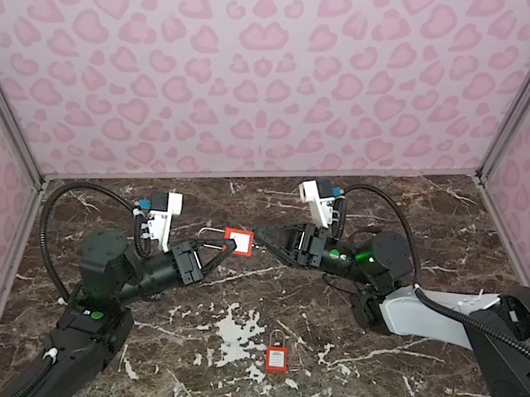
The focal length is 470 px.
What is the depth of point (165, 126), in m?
1.157
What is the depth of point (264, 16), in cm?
94.8
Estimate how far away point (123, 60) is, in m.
1.017
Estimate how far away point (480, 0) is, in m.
0.924
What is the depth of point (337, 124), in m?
1.155
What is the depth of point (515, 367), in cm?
48.3
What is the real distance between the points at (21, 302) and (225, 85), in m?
0.651
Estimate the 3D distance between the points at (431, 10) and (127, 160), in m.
0.785
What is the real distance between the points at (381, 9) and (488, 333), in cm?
69.5
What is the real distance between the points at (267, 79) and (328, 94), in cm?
15.0
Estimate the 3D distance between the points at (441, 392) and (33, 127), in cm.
106.8
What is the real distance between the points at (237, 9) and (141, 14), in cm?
19.3
